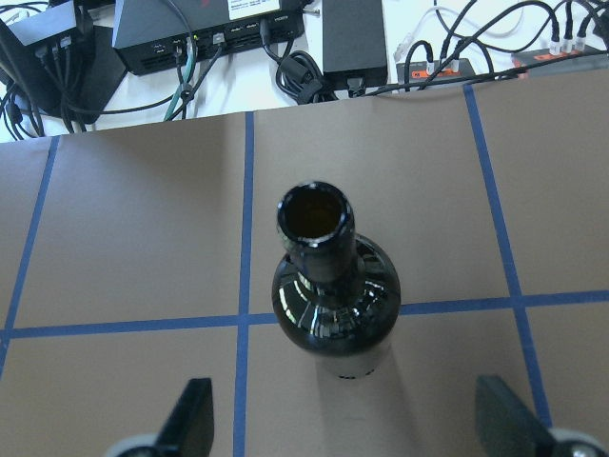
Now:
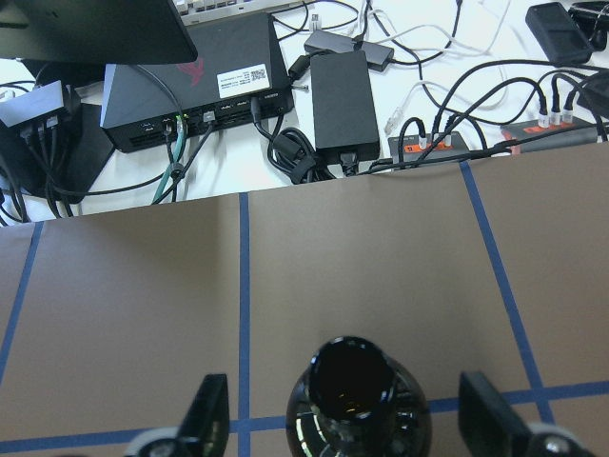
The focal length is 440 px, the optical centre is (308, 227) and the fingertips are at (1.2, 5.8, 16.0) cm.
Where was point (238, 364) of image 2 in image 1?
[239, 267]
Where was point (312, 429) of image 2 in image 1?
[294, 294]
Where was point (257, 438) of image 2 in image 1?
[255, 330]
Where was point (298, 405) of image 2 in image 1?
[281, 278]
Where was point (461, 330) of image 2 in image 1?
[449, 243]
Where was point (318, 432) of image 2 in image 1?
[299, 295]
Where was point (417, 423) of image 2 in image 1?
[386, 297]
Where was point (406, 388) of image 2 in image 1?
[382, 267]
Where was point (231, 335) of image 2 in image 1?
[234, 242]
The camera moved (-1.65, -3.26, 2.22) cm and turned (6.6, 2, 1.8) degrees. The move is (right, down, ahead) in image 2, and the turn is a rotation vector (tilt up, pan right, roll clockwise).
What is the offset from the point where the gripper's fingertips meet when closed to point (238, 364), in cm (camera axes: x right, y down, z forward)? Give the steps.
In image 1: (239, 267)
Lens distortion: small
Corrected for the turn = (239, 267) rotated by (-6.6, -2, -1.8) degrees = (224, 322)
Parallax in y = 322 - 364 = -42 px
Pixels from centre = 322 - 227 = 95 px
Depth = (focal length × move down - pixels from centre × move ahead) / parallax = (440 × (-3.26) - 95 × 2.22) / (-42) = (-1434.4 - 210.9) / (-42) = -1645.3 / (-42) = 39.2 cm
Right of the camera = (x - centre x) × depth / focal length = (238 - 308) × 39.2 / 440 = -6.2 cm
Down from the camera = (y - centre y) × depth / focal length = (364 - 227) × 39.2 / 440 = 12.2 cm
Offset = (right, down, depth) - fingertips = (-6.2, 12.2, 39.2) - (1.2, 5.8, 16.0) = (-7.4, 6.4, 23.2) cm
Would closing now pinch that exact spot? no
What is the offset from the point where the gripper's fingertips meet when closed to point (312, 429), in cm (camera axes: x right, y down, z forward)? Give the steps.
In image 1: (294, 294)
Lens distortion: small
Corrected for the turn = (294, 294) rotated by (-6.6, -2, -1.8) degrees = (281, 348)
Parallax in y = 348 - 429 = -81 px
Pixels from centre = 348 - 227 = 121 px
Depth = (focal length × move down - pixels from centre × move ahead) / parallax = (440 × (-3.26) - 121 × 2.22) / (-81) = (-1434.4 - 268.62) / (-81) = -1703.02 / (-81) = 21.0 cm
Right of the camera = (x - centre x) × depth / focal length = (312 - 308) × 21.0 / 440 = 0.2 cm
Down from the camera = (y - centre y) × depth / focal length = (429 - 227) × 21.0 / 440 = 9.6 cm
Offset = (right, down, depth) - fingertips = (0.2, 9.6, 21.0) - (1.2, 5.8, 16.0) = (-1.0, 3.8, 5.0) cm
Would closing now pinch that exact spot? no
